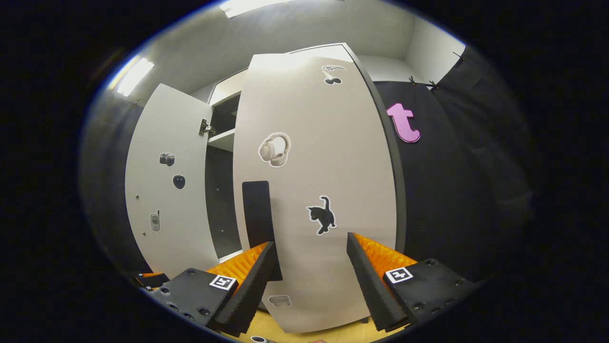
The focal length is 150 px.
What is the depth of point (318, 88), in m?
0.266
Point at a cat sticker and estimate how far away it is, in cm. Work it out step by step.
Position in the image: (320, 213)
Endpoints: (310, 220), (331, 210)
Apparent size = √((331 - 310)² + (220 - 210)²) = 23 px
True size ≈ 3.8 cm
Distance from the camera = focal length · true size / apparent size = 150 · 3.8 / 23 = 24.8 cm
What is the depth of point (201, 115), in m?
0.375
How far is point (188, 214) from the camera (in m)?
0.313
